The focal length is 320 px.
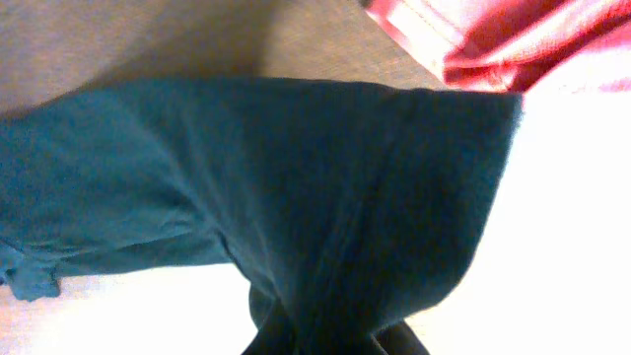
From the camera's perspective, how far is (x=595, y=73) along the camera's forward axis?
12.2 centimetres

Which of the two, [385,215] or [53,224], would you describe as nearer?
[385,215]

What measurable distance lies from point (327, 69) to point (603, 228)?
0.519 feet

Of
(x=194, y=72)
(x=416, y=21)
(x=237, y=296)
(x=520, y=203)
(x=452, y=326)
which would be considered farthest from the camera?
(x=237, y=296)

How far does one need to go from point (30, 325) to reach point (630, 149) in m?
0.58

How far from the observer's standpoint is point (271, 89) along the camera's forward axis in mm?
158

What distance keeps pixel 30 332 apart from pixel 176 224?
0.34 meters

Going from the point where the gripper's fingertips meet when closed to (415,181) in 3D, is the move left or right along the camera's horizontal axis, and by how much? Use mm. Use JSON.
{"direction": "right", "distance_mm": 29}

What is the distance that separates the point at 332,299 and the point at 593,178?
0.487 ft

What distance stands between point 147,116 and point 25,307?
1.141 feet

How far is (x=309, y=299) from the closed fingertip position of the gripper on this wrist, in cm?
2.1

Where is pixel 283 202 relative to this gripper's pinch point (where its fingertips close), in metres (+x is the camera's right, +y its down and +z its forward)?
(-0.009, -0.027, 0.006)

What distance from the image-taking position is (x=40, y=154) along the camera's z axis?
0.25 meters

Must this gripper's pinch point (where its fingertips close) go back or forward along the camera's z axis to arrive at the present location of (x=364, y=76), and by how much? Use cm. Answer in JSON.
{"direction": "forward", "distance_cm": 6.6}

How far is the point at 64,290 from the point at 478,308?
1.274ft

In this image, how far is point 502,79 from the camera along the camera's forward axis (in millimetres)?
136

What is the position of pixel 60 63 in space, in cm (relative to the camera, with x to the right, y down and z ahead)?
(-16.9, -7.6, 21.3)

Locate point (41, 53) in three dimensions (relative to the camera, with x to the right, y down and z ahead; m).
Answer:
(-0.182, -0.083, 0.214)

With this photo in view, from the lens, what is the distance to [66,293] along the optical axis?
0.33m

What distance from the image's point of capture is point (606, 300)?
171mm

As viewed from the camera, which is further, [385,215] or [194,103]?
[194,103]

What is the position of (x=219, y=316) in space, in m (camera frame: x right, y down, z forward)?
(-0.080, 0.119, 0.273)

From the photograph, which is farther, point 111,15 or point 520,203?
point 111,15

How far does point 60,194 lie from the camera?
0.26 meters

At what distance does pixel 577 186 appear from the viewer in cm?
15.2

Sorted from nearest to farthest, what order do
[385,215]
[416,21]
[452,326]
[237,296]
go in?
[385,215] < [416,21] < [452,326] < [237,296]

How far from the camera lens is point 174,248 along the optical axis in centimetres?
24.9
